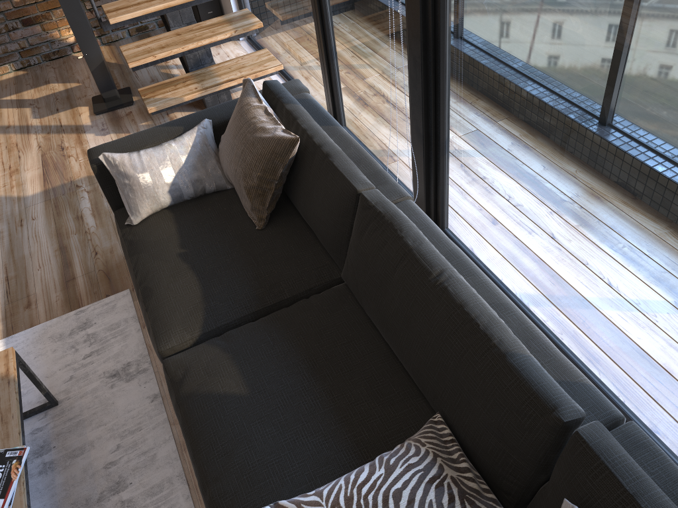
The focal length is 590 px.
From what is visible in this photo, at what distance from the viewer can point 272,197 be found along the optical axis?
228 cm

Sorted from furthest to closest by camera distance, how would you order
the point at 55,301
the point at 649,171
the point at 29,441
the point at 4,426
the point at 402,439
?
the point at 55,301 → the point at 29,441 → the point at 4,426 → the point at 402,439 → the point at 649,171

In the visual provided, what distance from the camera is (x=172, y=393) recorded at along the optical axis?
6.07 ft

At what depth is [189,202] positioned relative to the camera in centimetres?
246

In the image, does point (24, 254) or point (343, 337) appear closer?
point (343, 337)

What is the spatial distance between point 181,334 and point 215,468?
1.73 ft

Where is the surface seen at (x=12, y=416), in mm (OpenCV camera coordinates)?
(-1012, 477, 1823)

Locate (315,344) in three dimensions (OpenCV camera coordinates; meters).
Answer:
(-0.07, 0.26, 1.86)

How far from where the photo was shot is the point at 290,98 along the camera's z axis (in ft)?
7.76

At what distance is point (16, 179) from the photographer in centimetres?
347

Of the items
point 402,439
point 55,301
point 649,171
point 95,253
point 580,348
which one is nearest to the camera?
point 649,171

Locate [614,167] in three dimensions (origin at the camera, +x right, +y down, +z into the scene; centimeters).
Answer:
(72, -25, 155)

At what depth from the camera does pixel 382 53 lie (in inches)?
100

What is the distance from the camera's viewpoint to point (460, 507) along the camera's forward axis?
4.31ft

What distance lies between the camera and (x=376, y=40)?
2547 mm

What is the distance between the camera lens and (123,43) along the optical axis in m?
4.75

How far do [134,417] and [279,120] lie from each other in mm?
1266

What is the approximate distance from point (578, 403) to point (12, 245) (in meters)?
2.82

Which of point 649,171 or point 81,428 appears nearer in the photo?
point 649,171

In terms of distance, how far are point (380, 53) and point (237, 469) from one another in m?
1.82

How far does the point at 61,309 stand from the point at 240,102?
1243 mm

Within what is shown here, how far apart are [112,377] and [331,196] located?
1.15 m

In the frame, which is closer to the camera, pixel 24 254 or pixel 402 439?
pixel 402 439
